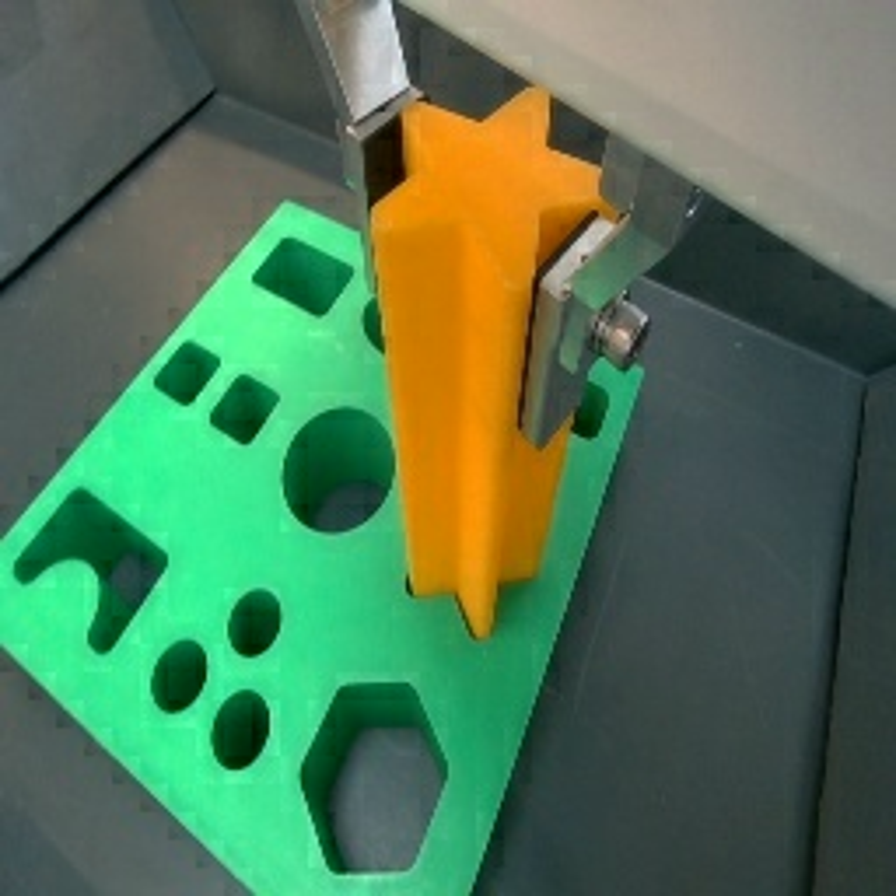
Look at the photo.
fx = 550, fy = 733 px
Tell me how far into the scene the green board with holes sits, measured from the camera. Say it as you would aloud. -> twenty-three centimetres
